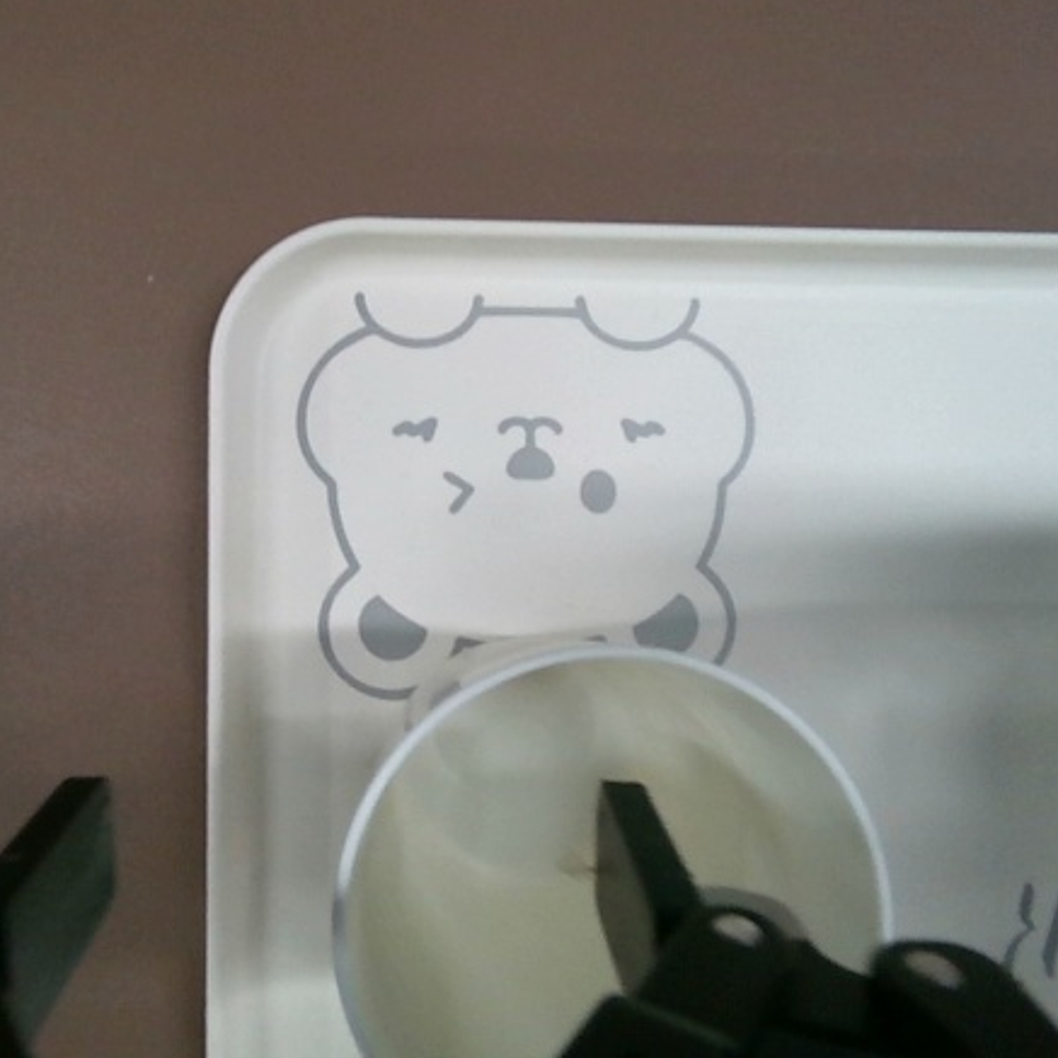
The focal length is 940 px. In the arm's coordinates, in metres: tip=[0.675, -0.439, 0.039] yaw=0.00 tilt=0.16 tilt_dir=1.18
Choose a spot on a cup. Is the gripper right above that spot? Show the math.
Cup: at (470, 955)
Where the gripper would land: (353, 842)
Gap right in the image ≈ 0.024 m
Gap up in the image ≈ -0.034 m
Image right, in the arm's axes = (cos(yaw), sin(yaw)) = (cos(0.00), sin(0.00)) = (1.000, 0.000)
Image up, in the arm's axes = (-sin(yaw), cos(yaw)) = (0.000, 1.000)
Move = gap right × image right + gap up × image up = 0.024 × (1.000, 0.000) + (-0.034) × (0.000, 1.000) = (0.024, -0.034) m
New position = tip + move = (0.675, -0.439) + (0.024, -0.034) = (0.699, -0.473) m
Length of the move = √(0.024² + (-0.034)²) = 0.042 m
Lined up (within 0.02 m)? 0.042 ≥ 0.02, so no
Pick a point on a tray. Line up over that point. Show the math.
Tray: at (853, 466)
Where the gripper would land: (353, 842)
Gap right in the image ≈ 0.117 m
Gap up in the image ≈ 0.067 m
Image right, in the arm's axes = (cos(yaw), sin(yaw)) = (cos(0.00), sin(0.00)) = (1.000, 0.000)
Image up, in the arm's axes = (-sin(yaw), cos(yaw)) = (0.000, 1.000)
Move = gap right × image right + gap up × image up = 0.117 × (1.000, 0.000) + 0.067 × (0.000, 1.000) = (0.117, 0.067) m
New position = tip + move = (0.675, -0.439) + (0.117, 0.067) = (0.792, -0.372) m
Length of the move = √(0.117² + 0.067²) = 0.135 m
Lined up to begin with (within 0.02 m)? 0.135 ≥ 0.02, so no
